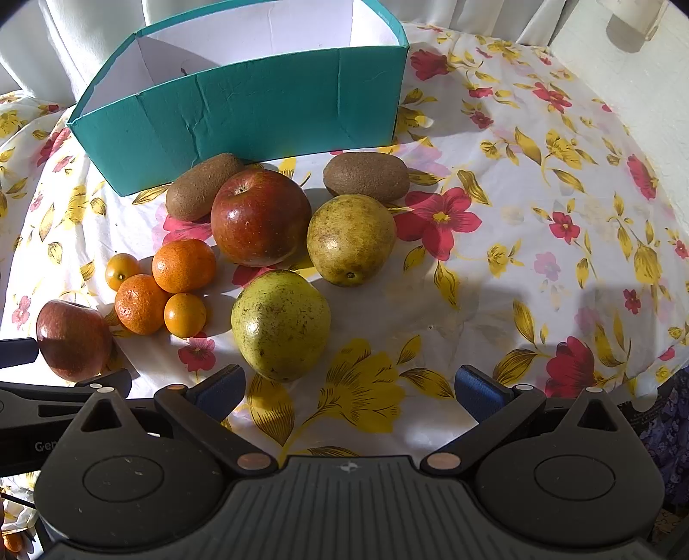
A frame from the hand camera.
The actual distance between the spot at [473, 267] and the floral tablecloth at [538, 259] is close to 69 mm.
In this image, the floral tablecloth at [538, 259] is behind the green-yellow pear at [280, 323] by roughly 82 mm.
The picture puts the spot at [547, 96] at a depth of 351 mm.
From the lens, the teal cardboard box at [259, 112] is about 213 mm away.
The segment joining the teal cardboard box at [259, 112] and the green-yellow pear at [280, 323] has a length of 165 mm.
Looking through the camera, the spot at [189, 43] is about 274 mm away.
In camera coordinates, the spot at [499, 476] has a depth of 48 mm.
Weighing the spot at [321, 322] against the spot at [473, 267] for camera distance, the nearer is the spot at [321, 322].
